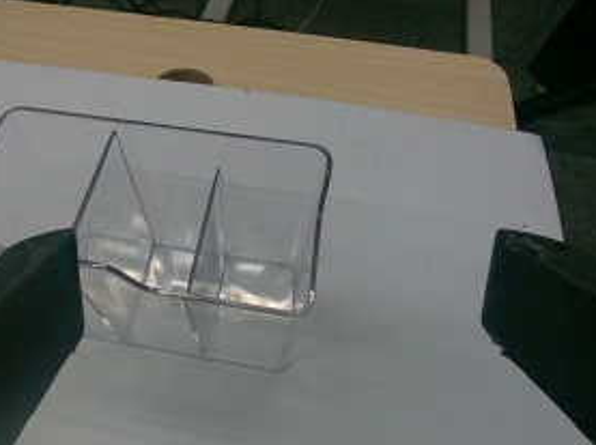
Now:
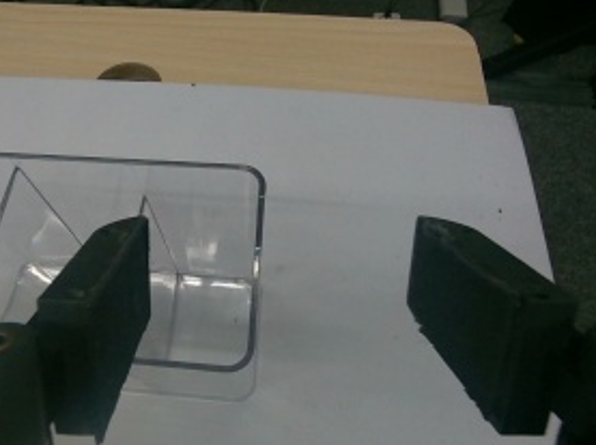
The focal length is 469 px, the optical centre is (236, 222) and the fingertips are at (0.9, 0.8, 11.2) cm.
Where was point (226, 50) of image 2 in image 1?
[276, 64]
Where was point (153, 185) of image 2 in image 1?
[227, 162]
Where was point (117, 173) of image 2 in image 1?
[198, 145]
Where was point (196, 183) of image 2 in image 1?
[269, 161]
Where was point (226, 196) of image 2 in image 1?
[293, 176]
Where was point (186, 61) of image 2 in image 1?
[237, 71]
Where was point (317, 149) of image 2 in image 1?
[359, 157]
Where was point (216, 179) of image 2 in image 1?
[288, 158]
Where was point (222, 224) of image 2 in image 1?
[281, 206]
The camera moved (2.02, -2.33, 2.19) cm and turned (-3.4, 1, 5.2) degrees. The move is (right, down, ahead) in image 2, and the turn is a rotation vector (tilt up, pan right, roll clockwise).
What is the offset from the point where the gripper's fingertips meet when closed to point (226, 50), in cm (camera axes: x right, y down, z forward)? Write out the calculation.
Same point in image 1: (276, 64)
Lens distortion: small
With the camera's turn undone = (276, 64) rotated by (3.4, -1, -5.2) degrees = (253, 30)
Disparity in x = 253 - 226 = 27 px
Pixels from centre = 253 - 236 = 17 px
Depth = (focal length * move right - pixels from centre * move ahead) / disparity = (469 * 2.02 - 17 * 2.19) / 27 = (947.38 - 37.23) / 27 = 910.15 / 27 = 33.7 cm
Right of the camera = (x - centre x) * depth / focal length = (226 - 236) * 33.7 / 469 = -0.7 cm
Down from the camera = (y - centre y) * depth / focal length = (50 - 222) * 33.7 / 469 = -12.4 cm
From the fingertips = (right, down, depth) - fingertips = (-0.7, -12.4, 33.7) - (0.9, 0.8, 11.2) = (-1.6, -13.2, 22.5) cm
Between the fingers? no
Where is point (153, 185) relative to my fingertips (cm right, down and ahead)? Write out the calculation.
Same point in image 1: (227, 162)
Lens distortion: small
With the camera's turn undone = (227, 162) rotated by (3.4, -1, -5.2) degrees = (212, 135)
Disparity in x = 212 - 153 = 59 px
Pixels from centre = 212 - 236 = -24 px
Depth = (focal length * move right - pixels from centre * move ahead) / disparity = (469 * 2.02 - (-24) * 2.19) / 59 = (947.38 - (-52.56)) / 59 = 999.94 / 59 = 16.9 cm
Right of the camera = (x - centre x) * depth / focal length = (153 - 236) * 16.9 / 469 = -3.0 cm
Down from the camera = (y - centre y) * depth / focal length = (185 - 222) * 16.9 / 469 = -1.3 cm
From the fingertips = (right, down, depth) - fingertips = (-3.0, -1.3, 16.9) - (0.9, 0.8, 11.2) = (-3.9, -2.1, 5.7) cm
Between the fingers? no
